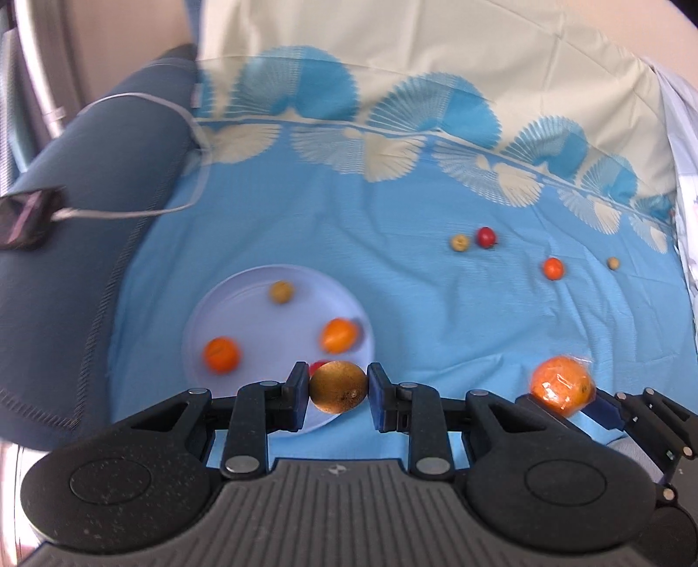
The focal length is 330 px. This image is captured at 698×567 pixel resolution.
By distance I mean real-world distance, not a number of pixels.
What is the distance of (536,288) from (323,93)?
504mm

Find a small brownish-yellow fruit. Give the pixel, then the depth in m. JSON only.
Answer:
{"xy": [338, 386], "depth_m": 0.130}

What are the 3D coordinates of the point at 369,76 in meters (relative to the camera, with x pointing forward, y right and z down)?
(0.504, 0.053, -0.398)

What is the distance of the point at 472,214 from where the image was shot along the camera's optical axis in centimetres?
50.3

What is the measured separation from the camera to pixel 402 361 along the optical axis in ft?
1.147

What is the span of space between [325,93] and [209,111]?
218 mm

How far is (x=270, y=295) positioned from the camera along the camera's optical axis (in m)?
0.365

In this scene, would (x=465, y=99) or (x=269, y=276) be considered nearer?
(x=269, y=276)

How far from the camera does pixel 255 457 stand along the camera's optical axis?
0.063 m

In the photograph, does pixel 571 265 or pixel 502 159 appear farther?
pixel 502 159

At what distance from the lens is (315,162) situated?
518mm

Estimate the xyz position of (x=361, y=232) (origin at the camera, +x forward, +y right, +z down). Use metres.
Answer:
(0.447, 0.029, -0.083)

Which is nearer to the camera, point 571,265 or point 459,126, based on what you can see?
point 571,265

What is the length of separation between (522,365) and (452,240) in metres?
0.213

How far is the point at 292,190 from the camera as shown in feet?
1.563

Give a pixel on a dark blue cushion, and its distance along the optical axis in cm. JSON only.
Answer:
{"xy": [87, 183], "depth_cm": 26.7}

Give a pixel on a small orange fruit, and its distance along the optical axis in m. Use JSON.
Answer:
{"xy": [221, 354], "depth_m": 0.295}

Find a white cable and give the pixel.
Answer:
(131, 214)

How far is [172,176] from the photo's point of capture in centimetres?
44.1

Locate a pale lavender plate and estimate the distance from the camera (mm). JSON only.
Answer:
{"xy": [244, 297], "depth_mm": 359}

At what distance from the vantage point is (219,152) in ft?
1.707

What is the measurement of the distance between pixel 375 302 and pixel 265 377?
0.519 ft
